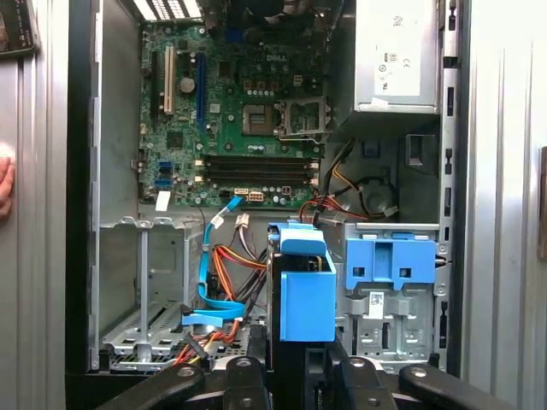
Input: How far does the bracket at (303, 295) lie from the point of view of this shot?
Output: Approximately 11.7 centimetres.
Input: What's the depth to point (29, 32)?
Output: It's roughly 45.1 centimetres from the lens.
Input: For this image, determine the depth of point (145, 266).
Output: The camera is 31.7 centimetres from point (145, 266).
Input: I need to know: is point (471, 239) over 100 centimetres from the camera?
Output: no
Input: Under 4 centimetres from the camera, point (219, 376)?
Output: no
